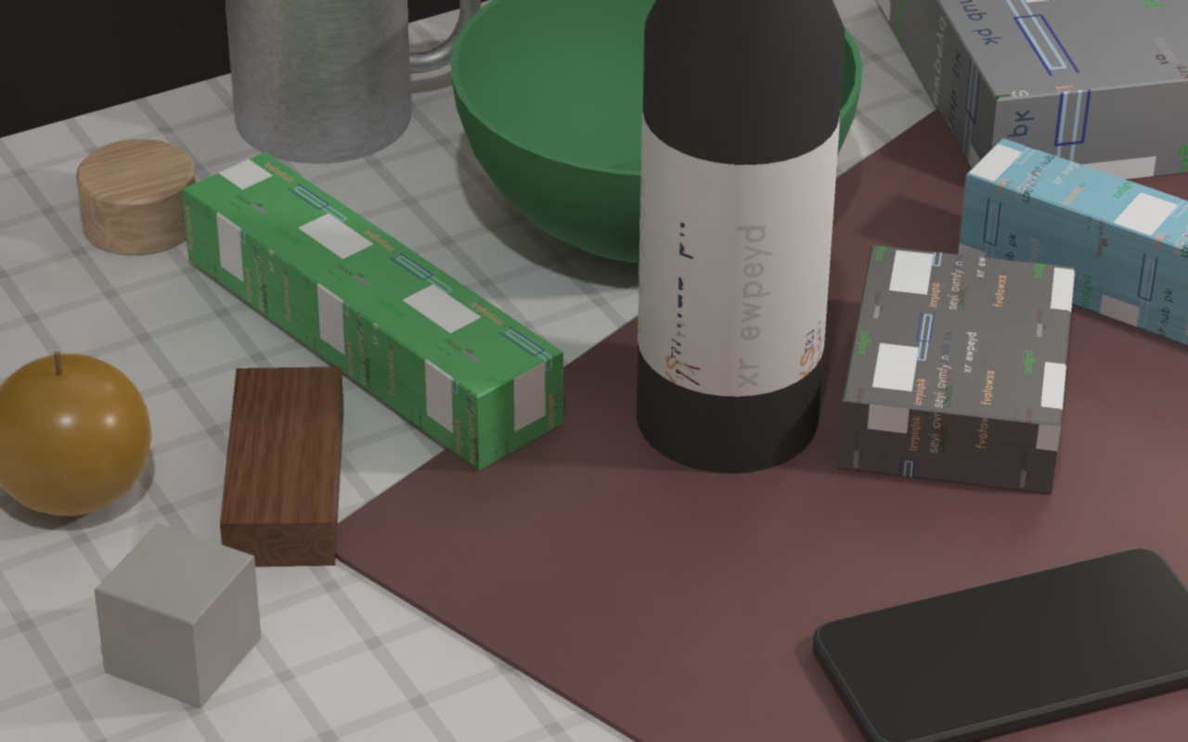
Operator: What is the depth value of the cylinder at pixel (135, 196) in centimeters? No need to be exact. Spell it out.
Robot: One hundred twenty-nine centimetres
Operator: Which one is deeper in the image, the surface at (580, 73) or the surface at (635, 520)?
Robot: The surface at (580, 73)
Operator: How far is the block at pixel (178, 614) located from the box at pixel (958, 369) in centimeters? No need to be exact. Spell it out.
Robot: Thirty-four centimetres
